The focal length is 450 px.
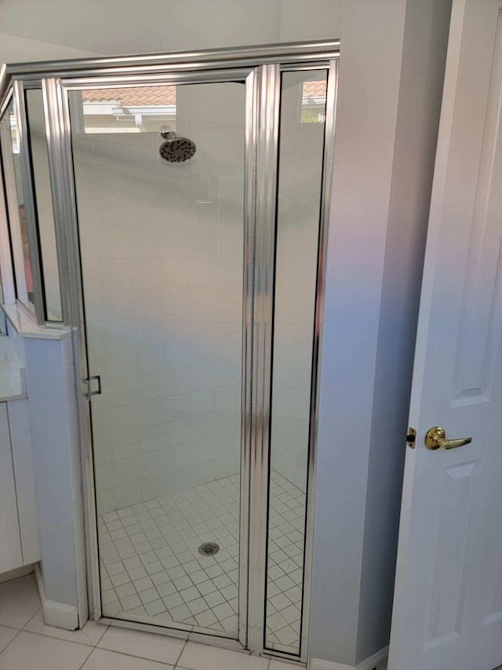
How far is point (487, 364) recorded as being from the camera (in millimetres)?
1213

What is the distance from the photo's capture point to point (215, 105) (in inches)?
62.7

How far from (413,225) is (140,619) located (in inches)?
64.0

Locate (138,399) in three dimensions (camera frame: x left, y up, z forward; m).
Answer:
(0.53, -0.30, 2.13)

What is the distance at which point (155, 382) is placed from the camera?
220cm

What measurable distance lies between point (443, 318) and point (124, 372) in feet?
4.69

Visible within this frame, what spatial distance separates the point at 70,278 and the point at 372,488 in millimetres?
1128

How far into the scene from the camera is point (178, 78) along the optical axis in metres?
1.26

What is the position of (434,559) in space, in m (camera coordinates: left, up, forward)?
(-0.52, -0.64, 1.28)

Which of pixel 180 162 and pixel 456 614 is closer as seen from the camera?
pixel 456 614

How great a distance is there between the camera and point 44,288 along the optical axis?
4.87ft

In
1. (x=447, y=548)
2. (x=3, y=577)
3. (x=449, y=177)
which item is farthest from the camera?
(x=3, y=577)

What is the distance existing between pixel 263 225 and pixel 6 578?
5.83ft

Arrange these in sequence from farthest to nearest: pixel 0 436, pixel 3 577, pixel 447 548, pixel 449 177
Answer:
pixel 3 577 → pixel 0 436 → pixel 447 548 → pixel 449 177

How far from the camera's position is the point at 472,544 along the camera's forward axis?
1.32m

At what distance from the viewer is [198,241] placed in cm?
211

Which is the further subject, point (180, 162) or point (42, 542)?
point (180, 162)

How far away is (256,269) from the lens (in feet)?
4.32

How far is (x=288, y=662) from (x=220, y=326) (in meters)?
1.31

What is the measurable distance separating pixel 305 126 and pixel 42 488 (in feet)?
4.76

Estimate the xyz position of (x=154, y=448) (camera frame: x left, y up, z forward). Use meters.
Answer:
(0.48, -0.56, 2.24)

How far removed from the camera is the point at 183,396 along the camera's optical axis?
89.0 inches

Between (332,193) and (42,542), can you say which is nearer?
(332,193)
